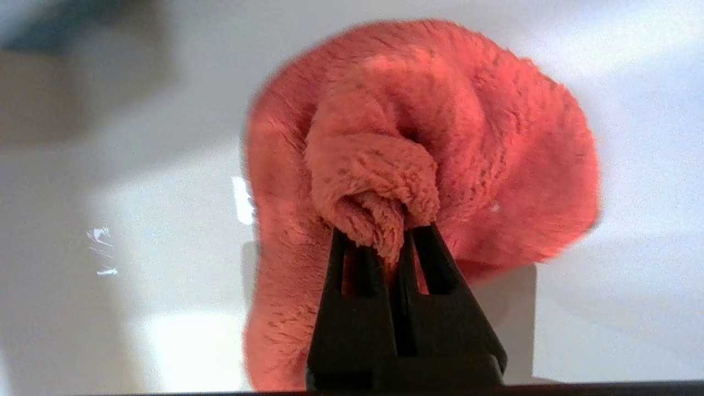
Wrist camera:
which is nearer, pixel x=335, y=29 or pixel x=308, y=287 pixel x=308, y=287
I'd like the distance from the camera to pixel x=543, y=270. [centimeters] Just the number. 12.4
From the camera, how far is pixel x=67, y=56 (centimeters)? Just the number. 18.7
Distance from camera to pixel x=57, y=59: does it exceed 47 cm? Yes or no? no
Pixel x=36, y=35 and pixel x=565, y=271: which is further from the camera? pixel x=36, y=35
